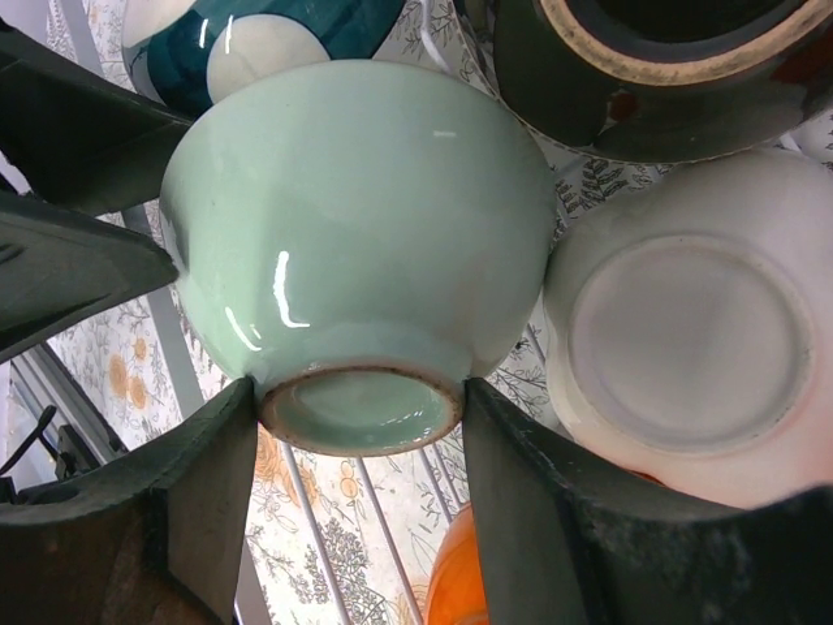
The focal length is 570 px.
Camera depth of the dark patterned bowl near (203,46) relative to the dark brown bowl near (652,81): farther.
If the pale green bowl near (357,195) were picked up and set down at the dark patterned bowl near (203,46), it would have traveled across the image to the left.
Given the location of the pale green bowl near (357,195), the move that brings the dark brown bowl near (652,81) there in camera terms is 5.5 cm to the left, 1.8 cm down and 1.7 cm forward.
